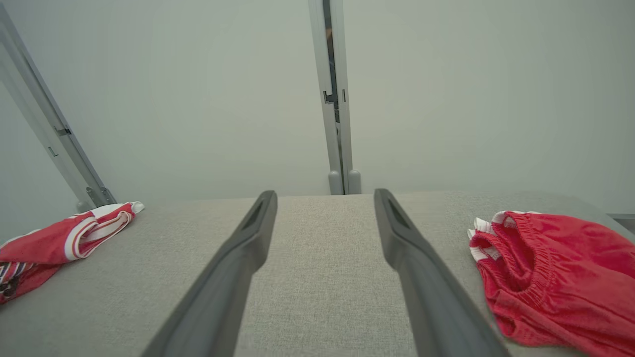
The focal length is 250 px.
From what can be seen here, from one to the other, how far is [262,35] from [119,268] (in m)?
0.625

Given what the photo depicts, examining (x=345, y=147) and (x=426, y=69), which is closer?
(x=426, y=69)

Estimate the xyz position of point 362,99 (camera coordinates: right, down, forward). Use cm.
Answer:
(13.2, -22.2, 70.4)

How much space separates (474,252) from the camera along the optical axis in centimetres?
28.5

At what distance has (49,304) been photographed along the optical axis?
314 millimetres

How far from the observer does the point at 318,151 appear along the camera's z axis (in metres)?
0.802

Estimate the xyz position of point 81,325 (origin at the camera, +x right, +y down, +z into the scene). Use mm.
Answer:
(-286, 180, 281)

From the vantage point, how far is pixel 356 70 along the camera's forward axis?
671mm

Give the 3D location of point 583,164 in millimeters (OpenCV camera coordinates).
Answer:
(760, -35, 664)

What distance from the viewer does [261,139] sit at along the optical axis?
0.808 m

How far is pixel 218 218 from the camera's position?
0.443 m

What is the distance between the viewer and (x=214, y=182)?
0.917 metres

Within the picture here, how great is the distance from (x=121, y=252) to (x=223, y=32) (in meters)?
0.601

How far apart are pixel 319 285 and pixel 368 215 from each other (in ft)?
0.502

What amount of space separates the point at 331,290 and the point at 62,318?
0.346 m

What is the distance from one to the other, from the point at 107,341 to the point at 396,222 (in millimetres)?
353

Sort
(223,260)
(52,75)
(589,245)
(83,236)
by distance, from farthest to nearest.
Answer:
1. (52,75)
2. (83,236)
3. (589,245)
4. (223,260)

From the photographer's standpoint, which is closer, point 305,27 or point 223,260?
point 223,260

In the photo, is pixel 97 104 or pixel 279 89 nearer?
pixel 279 89

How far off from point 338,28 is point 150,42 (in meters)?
0.557

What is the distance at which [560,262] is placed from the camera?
0.757ft

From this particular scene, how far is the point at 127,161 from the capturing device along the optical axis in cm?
92.7

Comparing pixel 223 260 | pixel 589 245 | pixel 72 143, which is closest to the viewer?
pixel 223 260
